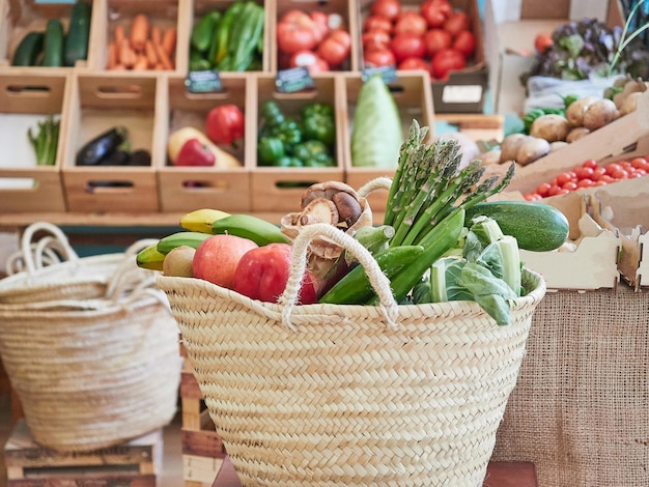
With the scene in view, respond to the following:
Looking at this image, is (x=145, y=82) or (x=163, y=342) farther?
(x=145, y=82)

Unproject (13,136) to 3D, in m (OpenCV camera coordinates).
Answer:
(-1.25, -0.43, 3.08)

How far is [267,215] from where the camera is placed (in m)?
2.85

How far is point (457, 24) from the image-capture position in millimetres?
3295

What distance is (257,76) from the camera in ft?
9.91

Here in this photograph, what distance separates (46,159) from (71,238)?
0.32 m

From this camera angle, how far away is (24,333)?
2.26 m

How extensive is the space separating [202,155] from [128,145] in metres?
0.42

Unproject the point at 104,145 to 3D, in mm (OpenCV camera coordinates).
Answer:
(-853, -379, 2953)

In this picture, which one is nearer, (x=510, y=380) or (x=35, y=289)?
(x=510, y=380)

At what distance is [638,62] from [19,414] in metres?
2.64

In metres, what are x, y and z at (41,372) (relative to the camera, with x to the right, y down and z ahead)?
(-0.85, 0.39, 2.29)

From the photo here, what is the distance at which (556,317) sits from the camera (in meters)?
1.37

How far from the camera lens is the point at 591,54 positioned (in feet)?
9.49

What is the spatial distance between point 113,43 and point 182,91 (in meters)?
0.43

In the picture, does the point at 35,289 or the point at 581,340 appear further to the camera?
the point at 35,289

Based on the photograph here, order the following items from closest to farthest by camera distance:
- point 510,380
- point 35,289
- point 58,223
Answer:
point 510,380
point 35,289
point 58,223

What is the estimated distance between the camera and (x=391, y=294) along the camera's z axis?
885 mm

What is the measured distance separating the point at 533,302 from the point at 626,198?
717 millimetres

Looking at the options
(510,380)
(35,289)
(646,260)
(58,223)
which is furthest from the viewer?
(58,223)

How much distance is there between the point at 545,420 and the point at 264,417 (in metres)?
0.63

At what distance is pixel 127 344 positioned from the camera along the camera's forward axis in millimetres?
2307

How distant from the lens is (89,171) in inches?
109
